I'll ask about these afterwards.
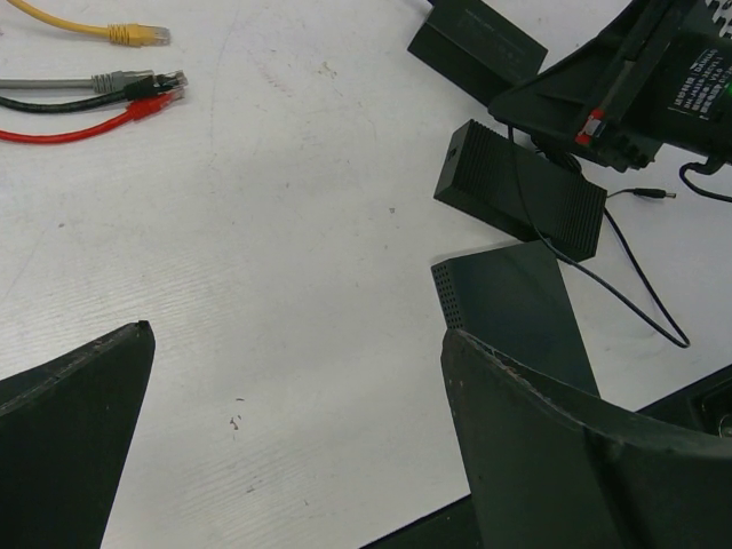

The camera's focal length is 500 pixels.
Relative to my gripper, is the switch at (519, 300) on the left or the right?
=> right
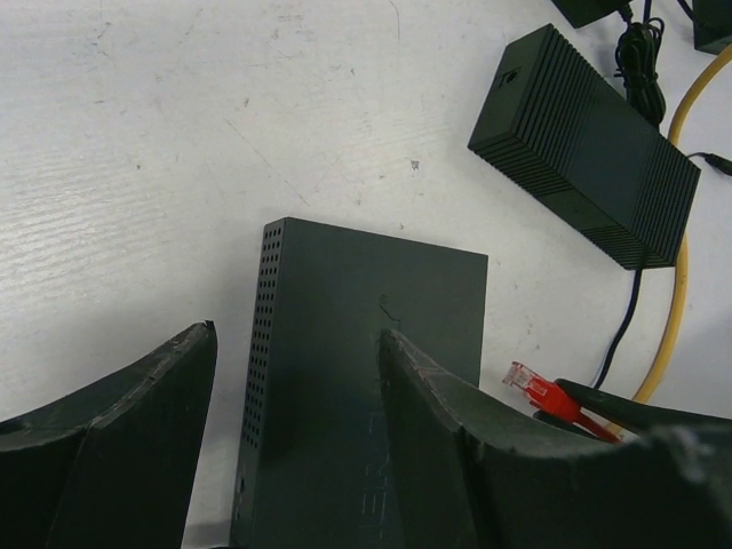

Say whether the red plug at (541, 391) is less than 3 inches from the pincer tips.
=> no
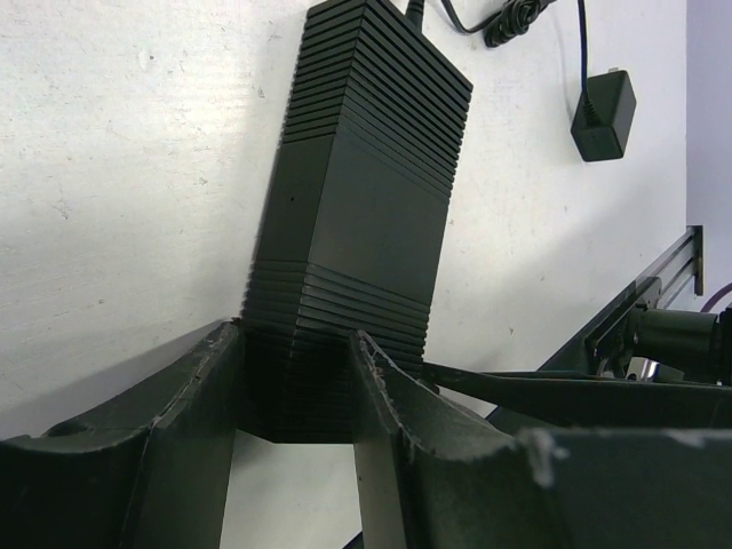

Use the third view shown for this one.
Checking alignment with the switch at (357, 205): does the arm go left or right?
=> right
